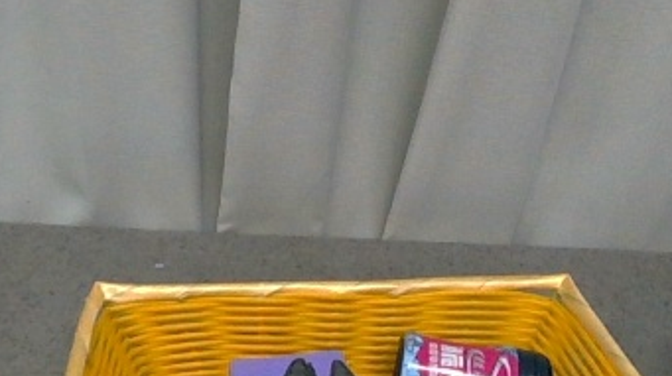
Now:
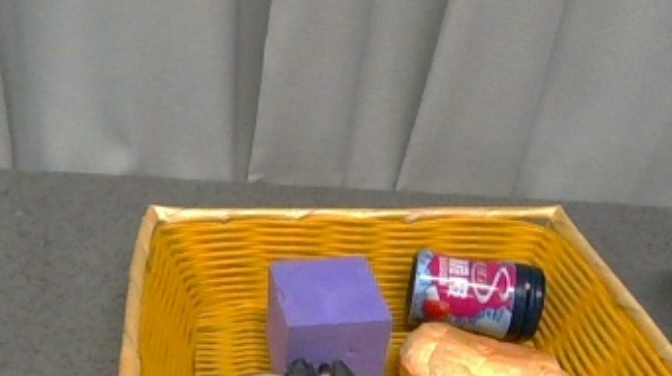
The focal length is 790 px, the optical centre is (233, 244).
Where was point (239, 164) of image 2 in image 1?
[207, 212]
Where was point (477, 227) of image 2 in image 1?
[474, 300]
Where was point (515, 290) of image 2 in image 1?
out of view
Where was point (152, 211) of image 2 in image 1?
[98, 289]
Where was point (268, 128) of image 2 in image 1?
[238, 175]
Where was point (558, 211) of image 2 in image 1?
[566, 280]
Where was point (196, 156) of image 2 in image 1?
[158, 204]
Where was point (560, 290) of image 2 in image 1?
out of view
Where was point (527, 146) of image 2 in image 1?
[529, 189]
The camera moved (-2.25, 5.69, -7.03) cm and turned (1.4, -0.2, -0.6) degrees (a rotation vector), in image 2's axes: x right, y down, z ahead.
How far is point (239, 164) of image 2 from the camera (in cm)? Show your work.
Match in image 1: (207, 212)
Lens distortion: small
With the camera's turn undone = (207, 212) rotated by (-1.4, 0.2, 0.6) degrees = (210, 231)
Shift in y = 231 - 164 = 67 px
Pixels from centre = 231 - 244 = -13 px
Depth = (focal length × move down - pixels from centre × move ahead) / shift = (790 × 5.69 - (-13) × (-7.03)) / 67 = (4495.1 - 91.39) / 67 = 4403.71 / 67 = 65.7 cm
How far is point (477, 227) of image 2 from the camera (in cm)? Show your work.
Match in image 1: (474, 300)
Lens distortion: small
With the camera's turn undone = (474, 300) rotated by (-1.4, 0.2, 0.6) degrees = (477, 322)
Shift in y = 322 - 227 = 95 px
Pixels from centre = 322 - 244 = 78 px
Depth = (focal length × move down - pixels from centre × move ahead) / shift = (790 × 5.69 - 78 × (-7.03)) / 95 = (4495.1 - (-548.34)) / 95 = 5043.44 / 95 = 53.1 cm
